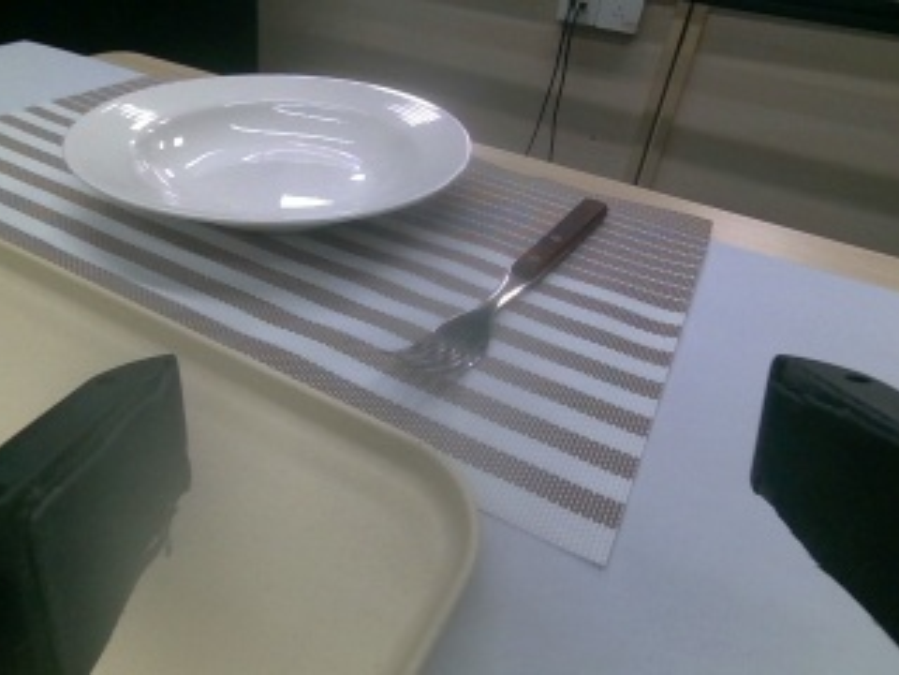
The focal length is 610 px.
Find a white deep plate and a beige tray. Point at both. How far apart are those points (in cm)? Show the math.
White deep plate: pixel (243, 150), depth ≈ 37.9 cm
Beige tray: pixel (310, 580), depth ≈ 16.2 cm
Gap in the image plane ≈ 19.7 cm
Depth gap = 37.9 - 16.2 = 21.7 cm
Straight-line distance = sqrt(gap in the image plane^2 + depth gap^2) = sqrt(19.7^2 + 21.7^2) = 29.3 cm
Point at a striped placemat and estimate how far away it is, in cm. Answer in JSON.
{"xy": [313, 299], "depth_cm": 26.9}
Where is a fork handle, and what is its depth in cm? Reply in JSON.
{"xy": [557, 243], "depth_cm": 31.0}
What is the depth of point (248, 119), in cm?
39.3
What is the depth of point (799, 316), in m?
0.291
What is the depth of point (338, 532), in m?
0.175
